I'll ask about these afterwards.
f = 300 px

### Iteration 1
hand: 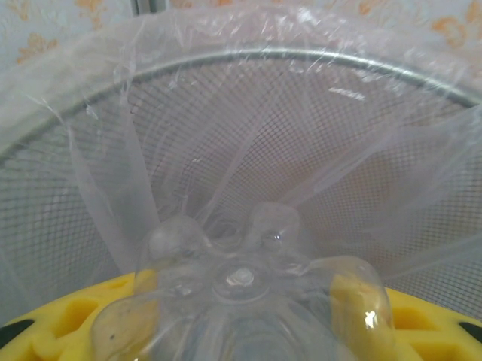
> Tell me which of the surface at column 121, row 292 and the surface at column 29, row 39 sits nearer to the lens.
the surface at column 121, row 292
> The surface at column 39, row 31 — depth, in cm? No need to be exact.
33 cm
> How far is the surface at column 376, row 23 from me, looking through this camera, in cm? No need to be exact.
18 cm

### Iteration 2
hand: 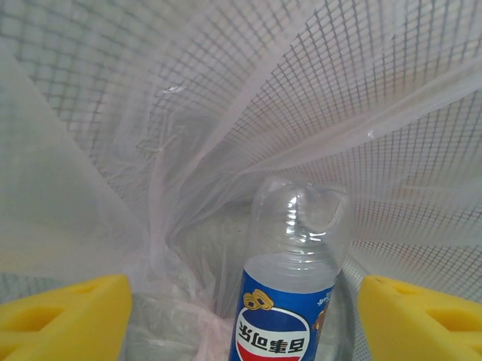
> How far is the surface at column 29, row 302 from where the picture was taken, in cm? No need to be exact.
7 cm
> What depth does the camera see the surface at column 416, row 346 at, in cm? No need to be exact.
7 cm
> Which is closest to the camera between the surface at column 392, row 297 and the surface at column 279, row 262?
the surface at column 392, row 297

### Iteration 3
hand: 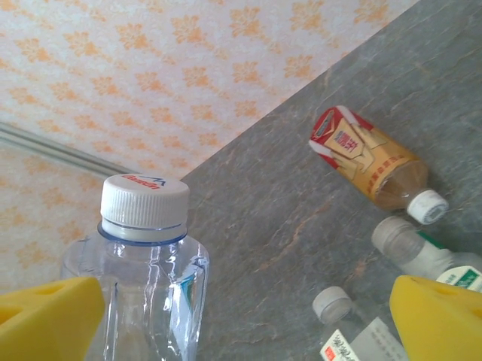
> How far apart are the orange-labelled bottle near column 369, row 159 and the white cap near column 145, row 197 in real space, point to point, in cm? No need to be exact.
26 cm
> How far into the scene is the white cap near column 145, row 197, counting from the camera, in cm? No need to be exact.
11 cm
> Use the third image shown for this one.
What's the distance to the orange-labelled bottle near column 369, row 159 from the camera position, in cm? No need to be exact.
31 cm
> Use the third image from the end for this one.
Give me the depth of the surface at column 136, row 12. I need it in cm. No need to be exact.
38 cm
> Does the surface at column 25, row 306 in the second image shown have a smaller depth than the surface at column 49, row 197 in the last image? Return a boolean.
true
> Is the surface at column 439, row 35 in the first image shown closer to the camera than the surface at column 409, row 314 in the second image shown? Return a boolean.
false
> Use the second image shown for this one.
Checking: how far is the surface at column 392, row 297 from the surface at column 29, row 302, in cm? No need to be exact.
9 cm
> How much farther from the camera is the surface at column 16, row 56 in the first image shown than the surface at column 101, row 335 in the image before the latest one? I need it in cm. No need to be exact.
26 cm
